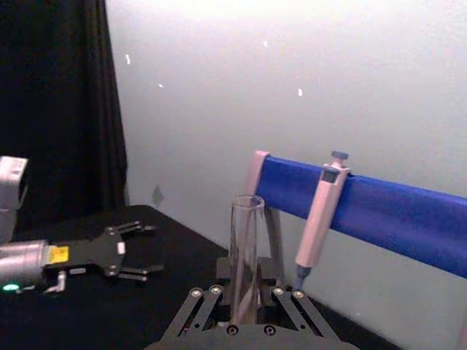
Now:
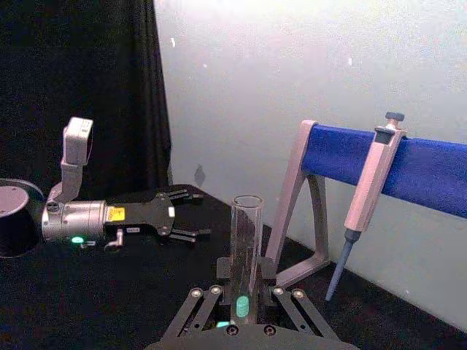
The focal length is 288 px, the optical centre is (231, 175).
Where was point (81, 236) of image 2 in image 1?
[15, 283]
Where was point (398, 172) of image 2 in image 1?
[345, 208]
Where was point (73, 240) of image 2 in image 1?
[5, 288]
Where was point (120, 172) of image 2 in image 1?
[70, 193]
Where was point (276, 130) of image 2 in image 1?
[232, 155]
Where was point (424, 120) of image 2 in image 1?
[368, 153]
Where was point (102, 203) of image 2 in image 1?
[42, 243]
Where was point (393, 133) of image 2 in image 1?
[339, 172]
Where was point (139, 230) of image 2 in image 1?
[84, 270]
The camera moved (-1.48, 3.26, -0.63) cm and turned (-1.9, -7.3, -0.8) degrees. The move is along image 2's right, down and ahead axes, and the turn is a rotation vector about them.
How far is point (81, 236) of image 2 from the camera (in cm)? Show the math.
In image 1: (15, 283)
Lens distortion: small
With the camera's turn undone = (15, 283) rotated by (1.9, 7.3, 0.8) degrees = (68, 262)
Disparity in y = 262 - 236 = 26 px
Pixels from centre = 262 - 175 = 87 px
Depth = (focal length * move down - pixels from centre * move ahead) / disparity = (288 * 3.26 - 87 * (-0.63)) / 26 = (938.88 - (-54.81)) / 26 = 993.69 / 26 = 38.2 cm
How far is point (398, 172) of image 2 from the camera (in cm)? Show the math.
In image 1: (345, 208)
Lens distortion: small
With the camera's turn undone = (345, 208) rotated by (1.9, 7.3, 0.8) degrees = (389, 202)
Disparity in y = 202 - 172 = 30 px
Pixels from centre = 202 - 175 = 27 px
Depth = (focal length * move down - pixels from centre * move ahead) / disparity = (288 * 3.26 - 27 * (-0.63)) / 30 = (938.88 - (-17.01)) / 30 = 955.89 / 30 = 31.9 cm
